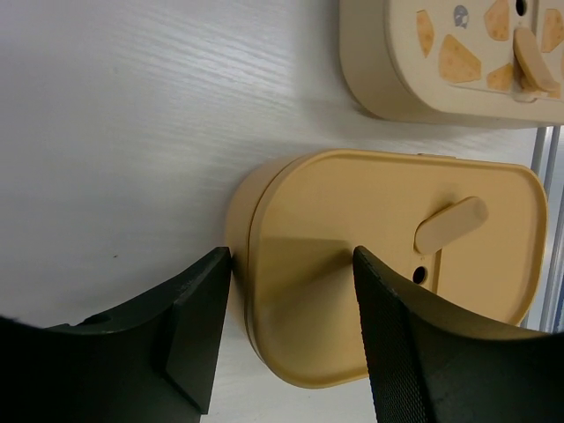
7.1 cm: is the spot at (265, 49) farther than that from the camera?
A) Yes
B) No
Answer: A) Yes
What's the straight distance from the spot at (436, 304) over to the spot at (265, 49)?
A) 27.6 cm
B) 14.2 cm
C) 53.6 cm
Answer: B) 14.2 cm
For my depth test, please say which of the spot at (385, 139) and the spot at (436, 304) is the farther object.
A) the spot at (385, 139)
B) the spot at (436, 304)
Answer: A) the spot at (385, 139)
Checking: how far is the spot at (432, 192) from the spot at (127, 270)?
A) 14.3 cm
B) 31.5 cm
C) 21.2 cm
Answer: A) 14.3 cm
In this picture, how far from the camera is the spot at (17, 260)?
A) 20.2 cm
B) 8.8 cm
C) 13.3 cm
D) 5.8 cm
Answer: C) 13.3 cm
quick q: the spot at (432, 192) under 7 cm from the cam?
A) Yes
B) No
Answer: B) No
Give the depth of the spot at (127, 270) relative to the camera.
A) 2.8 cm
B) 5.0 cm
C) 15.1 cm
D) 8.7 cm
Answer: C) 15.1 cm
